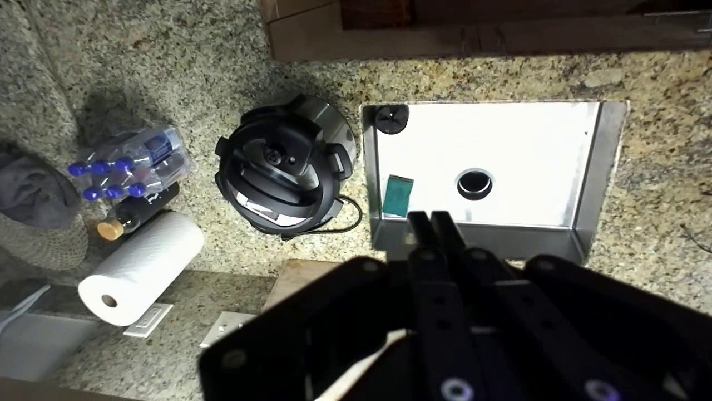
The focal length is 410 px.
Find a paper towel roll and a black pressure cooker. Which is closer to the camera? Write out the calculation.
Paper towel roll: pixel (144, 267), depth ≈ 96.4 cm
Black pressure cooker: pixel (283, 167), depth ≈ 72.2 cm
Depths: 72.2 < 96.4
Closer to the camera: black pressure cooker
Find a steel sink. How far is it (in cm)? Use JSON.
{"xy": [603, 139], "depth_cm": 88.2}
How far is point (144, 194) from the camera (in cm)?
91.8
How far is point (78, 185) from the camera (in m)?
1.004
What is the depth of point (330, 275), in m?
0.117
